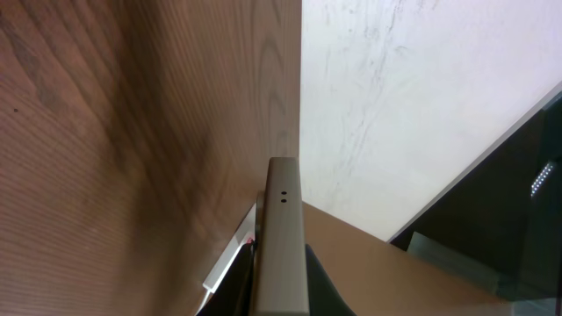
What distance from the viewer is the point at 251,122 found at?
18.43 inches

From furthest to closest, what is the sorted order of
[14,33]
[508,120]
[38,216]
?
[508,120] > [38,216] > [14,33]

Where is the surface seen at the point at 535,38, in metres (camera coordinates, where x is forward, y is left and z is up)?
(0.330, -0.295, 0.140)

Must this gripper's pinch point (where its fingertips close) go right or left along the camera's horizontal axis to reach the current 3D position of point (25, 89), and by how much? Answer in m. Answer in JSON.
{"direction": "left", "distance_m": 0.153}

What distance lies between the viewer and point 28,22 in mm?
156

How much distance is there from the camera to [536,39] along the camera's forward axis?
331 mm

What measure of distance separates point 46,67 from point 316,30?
38.9 cm

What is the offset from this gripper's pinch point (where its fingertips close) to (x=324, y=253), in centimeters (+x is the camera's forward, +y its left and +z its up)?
(91.3, -14.7, -30.2)

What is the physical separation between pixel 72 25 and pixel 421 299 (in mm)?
1091

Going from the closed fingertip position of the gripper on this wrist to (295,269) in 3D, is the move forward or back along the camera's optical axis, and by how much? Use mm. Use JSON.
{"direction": "back", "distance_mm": 25}

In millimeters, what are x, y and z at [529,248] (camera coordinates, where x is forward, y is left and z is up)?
(726, -633, -233)

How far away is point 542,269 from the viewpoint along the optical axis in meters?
0.77

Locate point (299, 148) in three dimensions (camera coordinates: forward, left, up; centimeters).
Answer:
(81.2, -4.5, 2.7)

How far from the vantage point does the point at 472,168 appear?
552mm

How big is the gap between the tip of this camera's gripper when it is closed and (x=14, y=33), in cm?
18.5

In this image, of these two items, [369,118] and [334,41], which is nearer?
[334,41]

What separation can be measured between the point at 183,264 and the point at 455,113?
51.5 centimetres

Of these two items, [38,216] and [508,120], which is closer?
[38,216]

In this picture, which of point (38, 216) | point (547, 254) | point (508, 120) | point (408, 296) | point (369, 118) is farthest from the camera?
point (408, 296)

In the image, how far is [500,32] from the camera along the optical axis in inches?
13.50

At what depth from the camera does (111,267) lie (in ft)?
1.02

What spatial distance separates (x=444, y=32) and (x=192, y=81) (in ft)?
1.07

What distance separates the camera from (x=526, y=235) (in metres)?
0.69

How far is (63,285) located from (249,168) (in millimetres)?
336

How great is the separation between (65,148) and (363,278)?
37.94 inches

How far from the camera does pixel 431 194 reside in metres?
0.67
